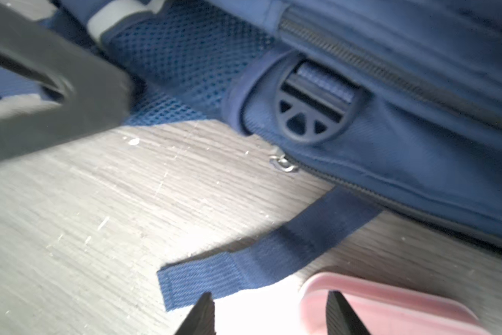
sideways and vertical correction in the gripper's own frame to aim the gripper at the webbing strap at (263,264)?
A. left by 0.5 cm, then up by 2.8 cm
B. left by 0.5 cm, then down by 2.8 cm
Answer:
B
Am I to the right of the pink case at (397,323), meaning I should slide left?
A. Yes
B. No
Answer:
B
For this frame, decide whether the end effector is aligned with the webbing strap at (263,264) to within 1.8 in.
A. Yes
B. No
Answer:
A
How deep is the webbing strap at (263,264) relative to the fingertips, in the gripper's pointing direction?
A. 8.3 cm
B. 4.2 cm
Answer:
B
